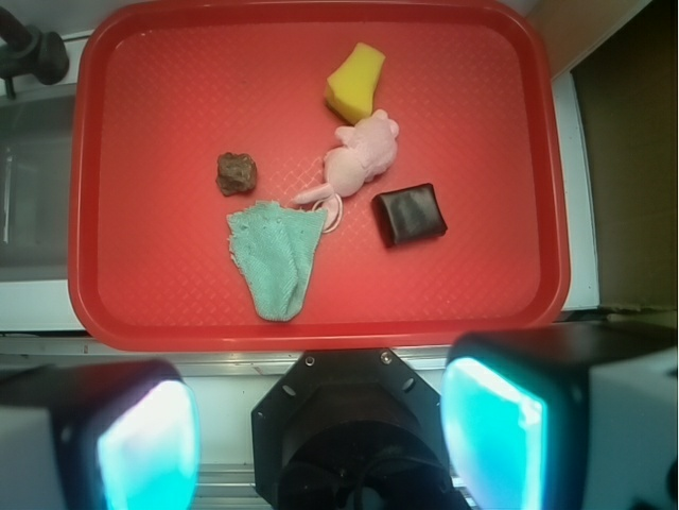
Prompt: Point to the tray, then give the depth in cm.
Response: [150, 128], 28.6 centimetres

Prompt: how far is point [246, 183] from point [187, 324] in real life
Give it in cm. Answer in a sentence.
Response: Point [246, 183] lies at a distance from point [187, 324] of about 12.2 centimetres.

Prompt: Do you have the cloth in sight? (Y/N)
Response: Y

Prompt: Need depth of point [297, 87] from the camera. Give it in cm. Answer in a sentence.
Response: The range from the camera to point [297, 87] is 29.2 centimetres.

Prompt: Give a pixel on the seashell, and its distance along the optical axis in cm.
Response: There isn't a seashell in this view.

